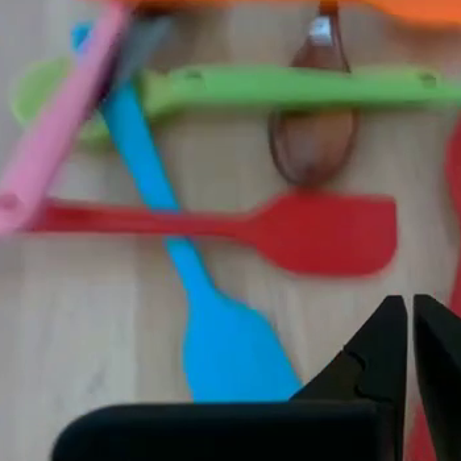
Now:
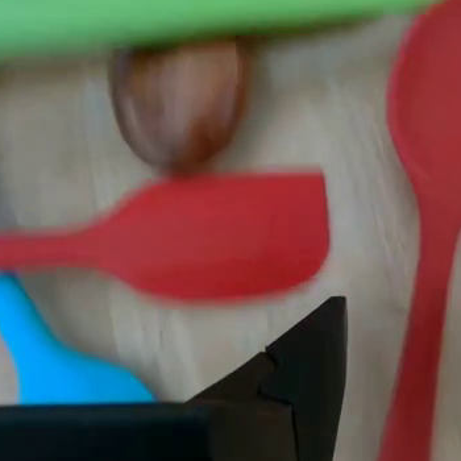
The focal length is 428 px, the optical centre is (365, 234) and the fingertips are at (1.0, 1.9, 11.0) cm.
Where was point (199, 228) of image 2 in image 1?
[315, 226]
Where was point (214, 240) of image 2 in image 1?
[323, 235]
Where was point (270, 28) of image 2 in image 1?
[373, 107]
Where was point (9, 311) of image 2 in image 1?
[188, 265]
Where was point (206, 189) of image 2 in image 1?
[320, 201]
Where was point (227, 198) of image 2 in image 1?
[333, 208]
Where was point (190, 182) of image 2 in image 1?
[310, 196]
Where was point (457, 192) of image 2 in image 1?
out of view
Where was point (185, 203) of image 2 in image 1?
[307, 209]
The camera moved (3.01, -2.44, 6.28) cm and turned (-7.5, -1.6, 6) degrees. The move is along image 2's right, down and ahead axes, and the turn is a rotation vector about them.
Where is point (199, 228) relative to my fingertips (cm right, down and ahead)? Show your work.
In image 1: (315, 226)
Lens distortion: small
Corrected for the turn = (315, 226) rotated by (7.5, 1.6, -6) degrees = (323, 174)
Parallax in x = 323 - 199 = 124 px
Pixels from centre = 323 - 365 = -42 px
Depth = (focal length × move right - pixels from centre × move ahead) / parallax = (428 × 3.01 - (-42) × 6.28) / 124 = (1288.28 - (-263.76)) / 124 = 1552.04 / 124 = 12.5 cm
Right of the camera = (x - centre x) × depth / focal length = (199 - 365) × 12.5 / 428 = -4.8 cm
Down from the camera = (y - centre y) × depth / focal length = (228 - 234) × 12.5 / 428 = -0.2 cm
Offset = (right, down, depth) - fingertips = (-4.8, -0.2, 12.5) - (1.0, 1.9, 11.0) = (-5.8, -2.1, 1.5) cm
Is that point where the fingertips would close? no
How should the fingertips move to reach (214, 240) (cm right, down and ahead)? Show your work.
In image 1: (323, 235)
Lens distortion: small
Corrected for the turn = (323, 235) rotated by (7.5, 1.6, -6) degrees = (332, 183)
Parallax in x = 332 - 214 = 118 px
Pixels from centre = 332 - 365 = -33 px
Depth = (focal length × move right - pixels from centre × move ahead) / parallax = (428 × 3.01 - (-33) × 6.28) / 118 = (1288.28 - (-207.24)) / 118 = 1495.52 / 118 = 12.7 cm
Right of the camera = (x - centre x) × depth / focal length = (214 - 365) × 12.7 / 428 = -4.5 cm
Down from the camera = (y - centre y) × depth / focal length = (240 - 234) × 12.7 / 428 = 0.2 cm
Offset = (right, down, depth) - fingertips = (-4.5, 0.2, 12.7) - (1.0, 1.9, 11.0) = (-5.5, -1.7, 1.7) cm
Is that point where the fingertips would close? no
